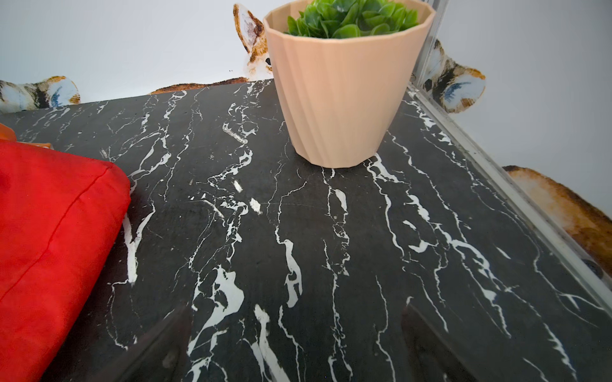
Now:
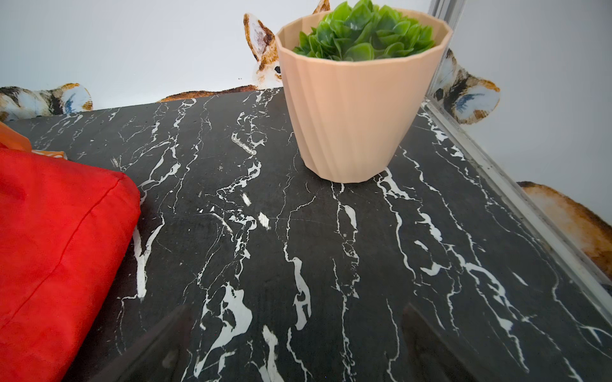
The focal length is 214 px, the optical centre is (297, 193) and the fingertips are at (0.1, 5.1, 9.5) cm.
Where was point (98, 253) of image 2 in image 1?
[87, 239]
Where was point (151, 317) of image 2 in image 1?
[142, 301]
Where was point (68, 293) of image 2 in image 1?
[56, 278]
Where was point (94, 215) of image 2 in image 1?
[82, 202]
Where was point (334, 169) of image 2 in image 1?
[324, 154]
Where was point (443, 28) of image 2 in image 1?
[427, 10]
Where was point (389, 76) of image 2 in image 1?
[374, 54]
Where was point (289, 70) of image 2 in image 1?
[277, 52]
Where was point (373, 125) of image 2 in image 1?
[360, 106]
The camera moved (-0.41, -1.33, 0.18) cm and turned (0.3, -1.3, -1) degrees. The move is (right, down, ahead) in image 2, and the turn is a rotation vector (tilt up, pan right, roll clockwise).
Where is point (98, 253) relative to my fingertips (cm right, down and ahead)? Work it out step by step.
In image 1: (87, 239)
Lens distortion: small
Corrected for the turn = (87, 239) rotated by (-0.3, 1.3, 1) degrees = (95, 236)
Parallax in y = 236 − 253 = -17 px
Pixels from centre = 236 − 193 = 43 px
Depth = (focal length × move down − pixels from centre × move ahead) ÷ parallax = (214 × (-1.33) − 43 × 0.18) ÷ (-17) = (-284.62 − 7.74) ÷ (-17) = -292.36 ÷ (-17) = 17.2 cm
Right of the camera ≈ -16.0 cm
Down from the camera ≈ 4.5 cm
From the fingertips = (right, down, depth) − fingertips = (-16.0, 4.5, 17.2) − (0.1, 5.1, 9.5) = (-16.1, -0.6, 7.7) cm
If I closed now, would that point be between the fingertips? no
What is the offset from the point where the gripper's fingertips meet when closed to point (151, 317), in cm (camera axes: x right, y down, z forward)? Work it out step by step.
In image 1: (142, 301)
Lens distortion: small
Corrected for the turn = (142, 301) rotated by (-0.3, 1.3, 1) degrees = (147, 298)
Parallax in y = 298 − 317 = -19 px
Pixels from centre = 298 − 193 = 105 px
Depth = (focal length × move down − pixels from centre × move ahead) ÷ parallax = (214 × (-1.33) − 105 × 0.18) ÷ (-19) = (-284.62 − 18.9) ÷ (-19) = -303.52 ÷ (-19) = 16.0 cm
Right of the camera ≈ -10.9 cm
Down from the camera ≈ 8.7 cm
From the fingertips = (right, down, depth) − fingertips = (-10.9, 8.7, 16.0) − (0.1, 5.1, 9.5) = (-11.0, 3.6, 6.5) cm
If I closed now, would that point be between the fingertips? no
